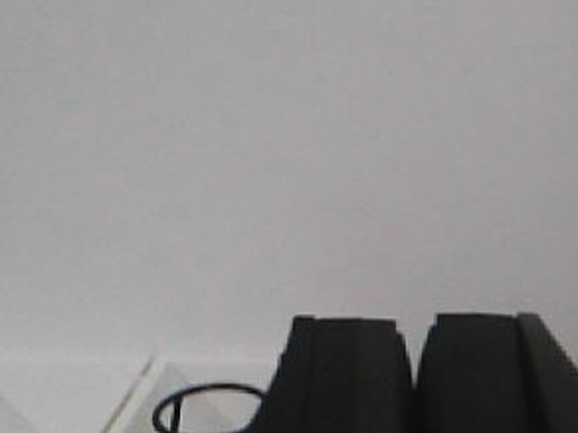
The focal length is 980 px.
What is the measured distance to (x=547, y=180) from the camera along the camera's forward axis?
0.753 m

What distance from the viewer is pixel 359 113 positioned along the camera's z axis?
2.487ft

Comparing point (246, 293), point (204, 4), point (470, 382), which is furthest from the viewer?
point (246, 293)

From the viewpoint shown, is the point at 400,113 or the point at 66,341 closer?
the point at 400,113

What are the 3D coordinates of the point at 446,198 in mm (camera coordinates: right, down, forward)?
(124, -13, 769)

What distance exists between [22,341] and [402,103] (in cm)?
36.8

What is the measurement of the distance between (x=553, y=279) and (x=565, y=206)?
6.2cm

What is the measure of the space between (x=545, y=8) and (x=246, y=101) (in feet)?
0.790

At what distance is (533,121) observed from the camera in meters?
0.741

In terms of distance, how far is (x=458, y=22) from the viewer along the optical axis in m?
0.727

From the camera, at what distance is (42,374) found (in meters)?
0.848

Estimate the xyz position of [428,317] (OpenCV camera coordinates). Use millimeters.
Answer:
(112, 82, 795)

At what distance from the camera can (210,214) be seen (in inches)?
31.45

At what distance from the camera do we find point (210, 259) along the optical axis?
81.1cm

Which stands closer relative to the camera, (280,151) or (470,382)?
(470,382)

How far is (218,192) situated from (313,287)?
0.108 metres

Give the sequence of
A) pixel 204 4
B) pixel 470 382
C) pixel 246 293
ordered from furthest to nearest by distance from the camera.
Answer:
pixel 246 293 > pixel 204 4 > pixel 470 382

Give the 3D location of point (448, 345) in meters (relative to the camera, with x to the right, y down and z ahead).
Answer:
(0.017, 0.014, 0.107)

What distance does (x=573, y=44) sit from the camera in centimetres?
72.0

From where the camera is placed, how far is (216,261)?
2.658 feet

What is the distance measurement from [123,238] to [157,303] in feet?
0.199

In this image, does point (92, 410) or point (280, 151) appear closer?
point (280, 151)

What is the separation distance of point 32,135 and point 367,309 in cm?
29.6
